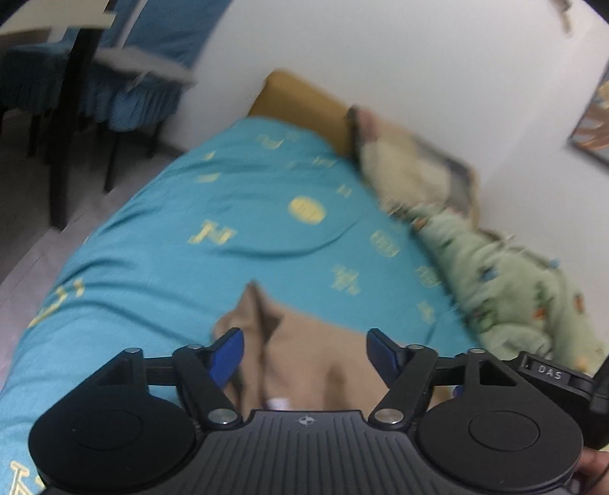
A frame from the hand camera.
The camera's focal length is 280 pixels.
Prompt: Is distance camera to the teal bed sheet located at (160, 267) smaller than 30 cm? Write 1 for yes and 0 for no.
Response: 1

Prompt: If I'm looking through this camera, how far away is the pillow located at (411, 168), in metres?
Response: It's roughly 0.884 m from the lens.

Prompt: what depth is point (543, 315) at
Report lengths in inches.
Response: Roughly 17.9 in from the viewpoint.

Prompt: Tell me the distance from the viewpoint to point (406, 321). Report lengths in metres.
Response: 0.399 m or so.

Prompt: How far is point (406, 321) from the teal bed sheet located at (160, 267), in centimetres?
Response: They're about 33.7 cm apart.

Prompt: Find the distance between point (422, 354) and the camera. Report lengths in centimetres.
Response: Depth: 9.4 cm.

